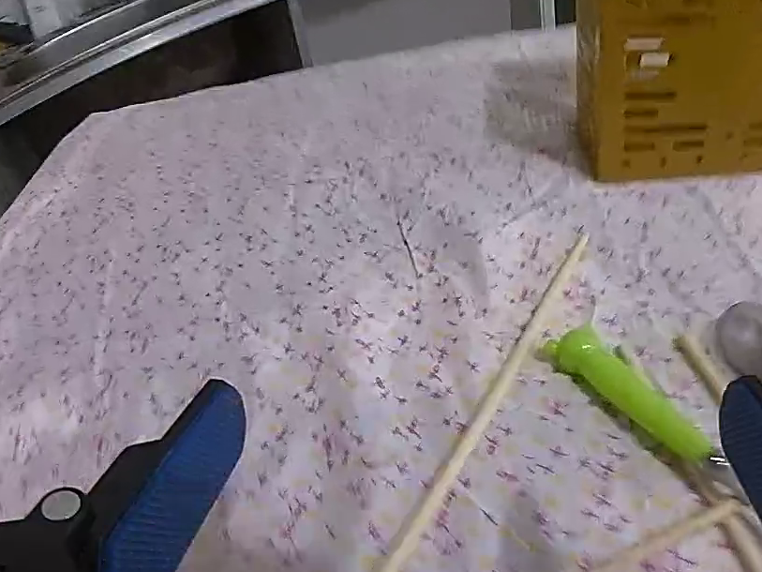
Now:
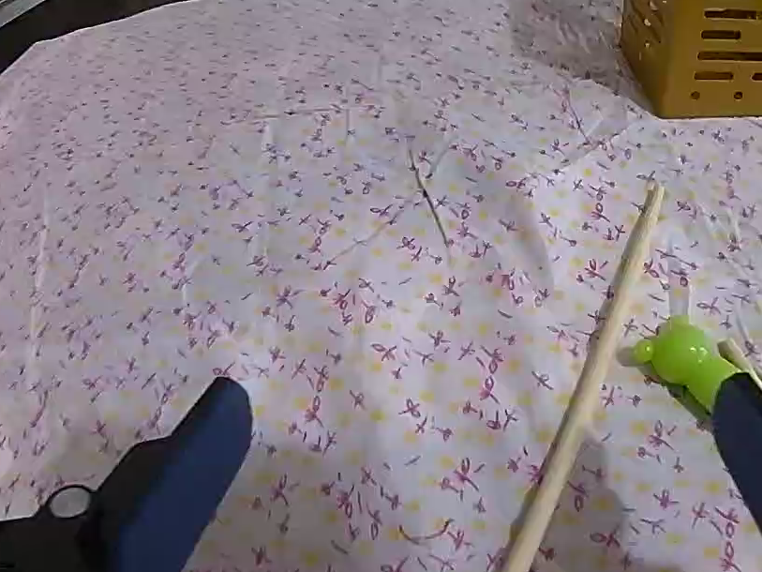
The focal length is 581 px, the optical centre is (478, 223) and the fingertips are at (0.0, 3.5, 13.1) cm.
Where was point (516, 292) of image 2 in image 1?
[462, 309]
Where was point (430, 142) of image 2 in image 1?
[412, 204]
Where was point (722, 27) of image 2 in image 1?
[641, 106]
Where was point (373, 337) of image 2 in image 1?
[356, 335]
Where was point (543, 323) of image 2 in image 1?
[479, 329]
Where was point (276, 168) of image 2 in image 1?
[295, 222]
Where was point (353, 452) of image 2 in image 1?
[335, 410]
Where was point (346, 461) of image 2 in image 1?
[330, 416]
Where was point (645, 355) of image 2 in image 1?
[551, 353]
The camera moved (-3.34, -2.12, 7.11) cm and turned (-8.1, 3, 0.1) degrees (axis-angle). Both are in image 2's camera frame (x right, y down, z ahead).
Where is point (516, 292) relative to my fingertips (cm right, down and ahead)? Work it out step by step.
Same point in image 1: (462, 309)
Lens distortion: small
Without the rotation = (462, 309) rotated by (8.1, -3, -0.1) degrees = (432, 226)
Shift in x = 432 − 516 = -84 px
Pixels from centre = 432 − 478 = -46 px
Depth = (focal length × move right − pixels from centre × move ahead) / shift = (581 × (-3.34) − (-46) × 7.11) / (-84) = (-1940.54 − (-327.06)) / (-84) = -1613.48 / (-84) = 19.2 cm
Right of the camera = (x − centre x) × depth / focal length = (516 − 478) × 19.2 / 581 = 1.3 cm
Down from the camera = (y − centre y) × depth / focal length = (292 − 223) × 19.2 / 581 = 2.3 cm
From the fingertips = (right, down, depth) − fingertips = (1.3, 2.3, 19.2) − (0.0, 3.5, 13.1) = (1.3, -1.2, 6.1) cm
If I closed now, would that point be between the fingertips? no
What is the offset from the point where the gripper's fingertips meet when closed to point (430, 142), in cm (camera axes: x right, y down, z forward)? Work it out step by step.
Same point in image 1: (412, 204)
Lens distortion: small
Without the rotation = (412, 204) rotated by (8.1, -3, -0.1) degrees = (380, 121)
Shift in x = 380 − 430 = -50 px
Pixels from centre = 380 − 478 = -98 px
Depth = (focal length × move right − pixels from centre × move ahead) / shift = (581 × (-3.34) − (-98) × 7.11) / (-50) = (-1940.54 − (-696.78)) / (-50) = -1243.76 / (-50) = 24.9 cm
Right of the camera = (x − centre x) × depth / focal length = (430 − 478) × 24.9 / 581 = -2.1 cm
Down from the camera = (y − centre y) × depth / focal length = (142 − 223) × 24.9 / 581 = -3.5 cm
From the fingertips = (right, down, depth) − fingertips = (-2.1, -3.5, 24.9) − (0.0, 3.5, 13.1) = (-2.1, -7.0, 11.8) cm
If I closed now, would that point be between the fingertips? no
